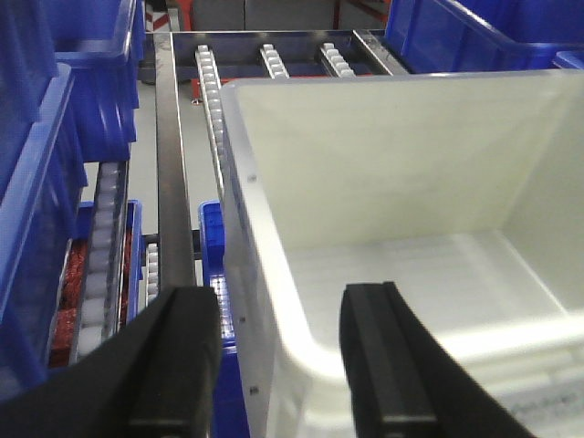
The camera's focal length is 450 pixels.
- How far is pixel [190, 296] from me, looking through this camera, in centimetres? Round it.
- roughly 11 centimetres
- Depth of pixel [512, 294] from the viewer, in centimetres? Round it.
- roughly 52 centimetres
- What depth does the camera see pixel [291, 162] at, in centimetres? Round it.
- roughly 44 centimetres
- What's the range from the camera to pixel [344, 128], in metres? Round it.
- roughly 0.44 metres
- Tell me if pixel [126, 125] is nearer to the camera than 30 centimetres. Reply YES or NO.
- NO
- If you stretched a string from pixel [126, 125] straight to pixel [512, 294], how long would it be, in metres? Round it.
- roughly 0.55 metres
